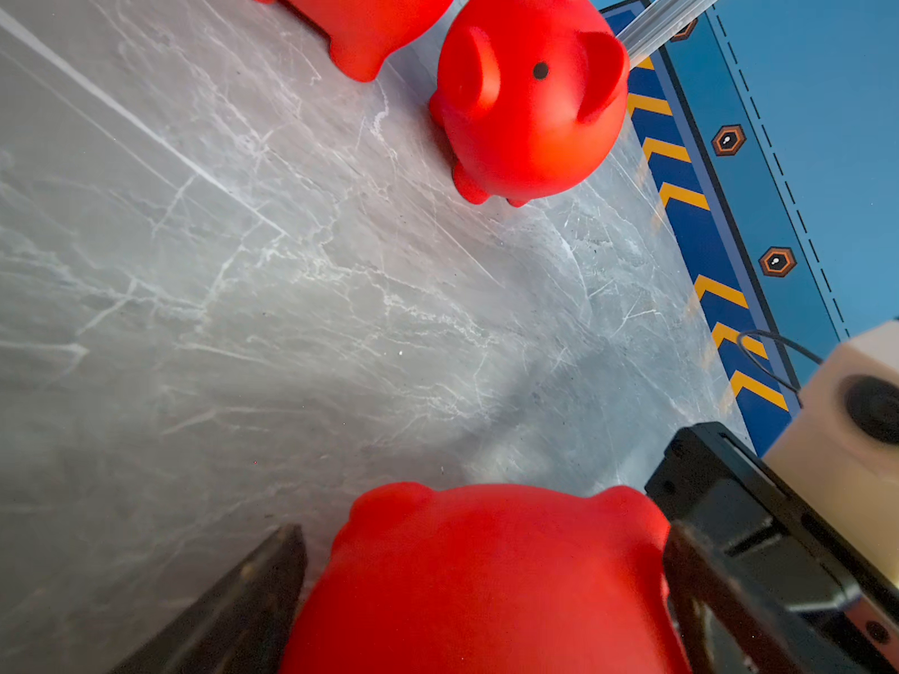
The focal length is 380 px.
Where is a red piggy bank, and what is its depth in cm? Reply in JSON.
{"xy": [498, 579], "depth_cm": 7.4}
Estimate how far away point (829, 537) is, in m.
0.139
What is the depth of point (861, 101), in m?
0.512
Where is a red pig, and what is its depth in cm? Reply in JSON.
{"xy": [367, 26], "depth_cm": 17.1}
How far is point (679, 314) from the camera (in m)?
0.498
